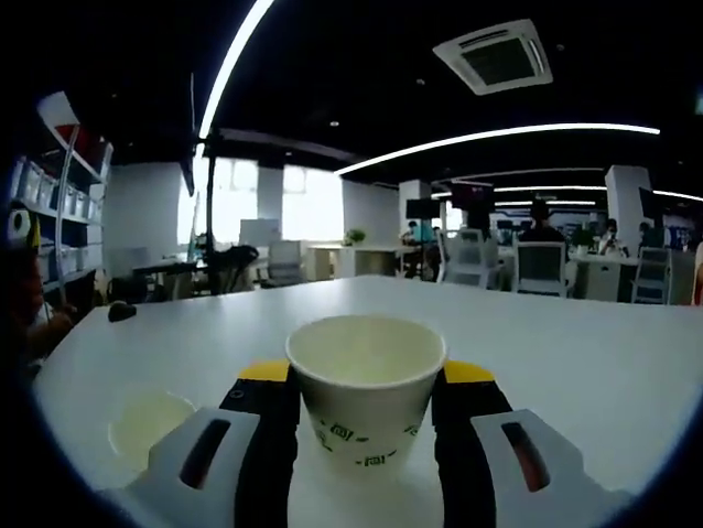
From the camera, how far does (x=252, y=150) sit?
14.202 feet

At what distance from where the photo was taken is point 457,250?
181.8 centimetres

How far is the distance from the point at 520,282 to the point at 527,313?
1.36m

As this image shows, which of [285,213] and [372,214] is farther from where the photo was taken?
[372,214]

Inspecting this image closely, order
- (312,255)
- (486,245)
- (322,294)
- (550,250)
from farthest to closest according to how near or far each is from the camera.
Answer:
(312,255)
(486,245)
(550,250)
(322,294)

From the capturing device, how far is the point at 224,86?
1.63 m

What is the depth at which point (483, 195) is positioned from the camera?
238.2cm

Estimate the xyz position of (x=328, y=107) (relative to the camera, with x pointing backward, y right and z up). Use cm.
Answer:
(-285.4, -35.8, 228.1)

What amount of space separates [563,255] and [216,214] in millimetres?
5292

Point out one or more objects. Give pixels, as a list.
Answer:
- low pale cup (144, 422)

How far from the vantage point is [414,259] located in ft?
14.07

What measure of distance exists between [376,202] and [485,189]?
4.46 meters

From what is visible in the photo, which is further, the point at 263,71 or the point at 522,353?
the point at 263,71

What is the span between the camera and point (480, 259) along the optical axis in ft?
5.39

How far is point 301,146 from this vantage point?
4.13 metres

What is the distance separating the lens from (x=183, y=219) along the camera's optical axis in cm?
375.8

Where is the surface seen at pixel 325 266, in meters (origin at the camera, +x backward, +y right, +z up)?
(-5.066, -0.562, -0.048)

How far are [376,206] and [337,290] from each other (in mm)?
6157
